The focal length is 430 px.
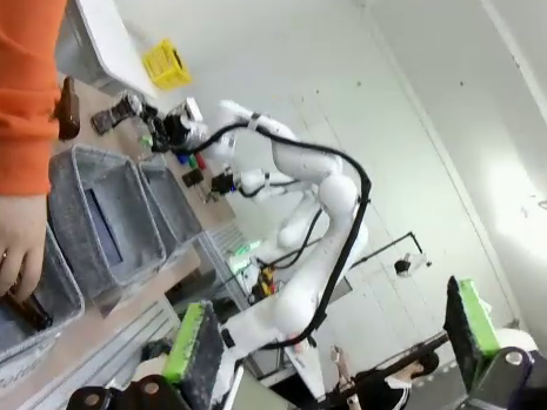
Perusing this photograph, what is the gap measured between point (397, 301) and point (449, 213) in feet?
3.247

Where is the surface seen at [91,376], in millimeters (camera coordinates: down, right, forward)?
(333, -358, 732)

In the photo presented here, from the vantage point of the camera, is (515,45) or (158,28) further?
(158,28)

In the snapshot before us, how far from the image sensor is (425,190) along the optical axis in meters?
3.788

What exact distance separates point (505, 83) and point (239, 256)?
194.5 cm

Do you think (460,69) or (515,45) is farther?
(460,69)

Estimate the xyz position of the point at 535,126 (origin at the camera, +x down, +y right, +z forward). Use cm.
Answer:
(-47.7, 160.1, 223.3)

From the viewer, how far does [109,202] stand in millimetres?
836

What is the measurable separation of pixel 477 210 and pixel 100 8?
3.564 meters

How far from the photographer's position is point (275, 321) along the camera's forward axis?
3.529 ft

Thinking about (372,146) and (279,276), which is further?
(372,146)

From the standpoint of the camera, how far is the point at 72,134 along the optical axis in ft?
2.633

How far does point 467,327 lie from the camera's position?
11.0 cm

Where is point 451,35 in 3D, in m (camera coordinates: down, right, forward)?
(-1.172, 1.214, 2.601)

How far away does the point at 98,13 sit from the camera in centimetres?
149.3

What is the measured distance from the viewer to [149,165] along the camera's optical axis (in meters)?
1.064

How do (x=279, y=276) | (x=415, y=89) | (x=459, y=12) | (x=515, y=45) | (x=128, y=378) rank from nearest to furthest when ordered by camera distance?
(x=128, y=378), (x=515, y=45), (x=459, y=12), (x=279, y=276), (x=415, y=89)

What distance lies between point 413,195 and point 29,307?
12.235ft

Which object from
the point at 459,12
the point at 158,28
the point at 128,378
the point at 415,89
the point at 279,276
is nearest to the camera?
the point at 128,378

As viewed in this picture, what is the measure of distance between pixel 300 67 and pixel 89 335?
3455mm

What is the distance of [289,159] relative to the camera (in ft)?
3.623

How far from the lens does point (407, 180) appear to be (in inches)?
148.95

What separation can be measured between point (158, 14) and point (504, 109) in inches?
93.28
